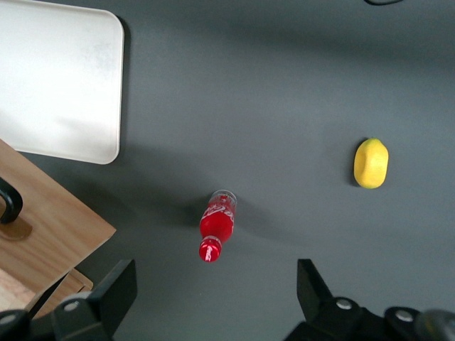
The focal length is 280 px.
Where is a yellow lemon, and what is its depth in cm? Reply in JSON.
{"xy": [370, 163], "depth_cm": 44.9}
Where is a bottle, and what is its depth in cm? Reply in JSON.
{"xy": [215, 234], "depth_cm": 38.0}
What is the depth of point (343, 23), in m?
0.445
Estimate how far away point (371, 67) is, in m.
0.457
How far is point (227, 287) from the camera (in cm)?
57.9
